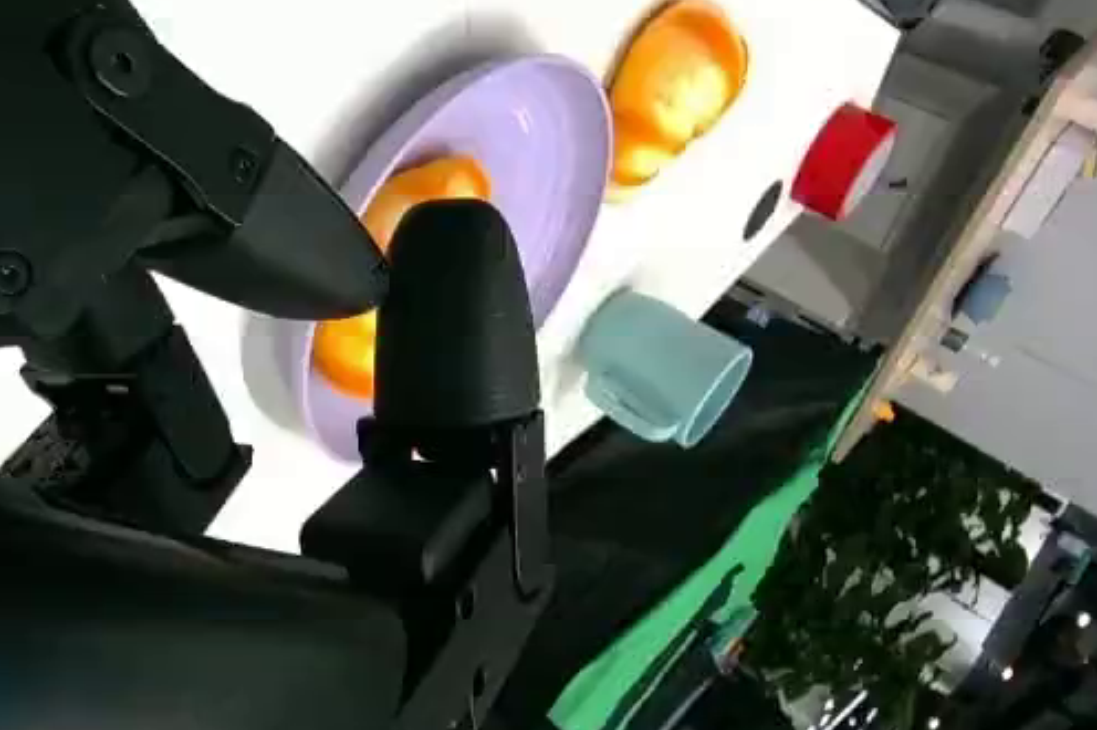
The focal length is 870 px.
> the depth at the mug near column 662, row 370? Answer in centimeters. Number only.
55.4
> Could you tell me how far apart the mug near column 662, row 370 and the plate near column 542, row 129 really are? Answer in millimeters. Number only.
220
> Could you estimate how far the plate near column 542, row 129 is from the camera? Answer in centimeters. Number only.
38.4
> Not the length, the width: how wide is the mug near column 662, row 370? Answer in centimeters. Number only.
11.5
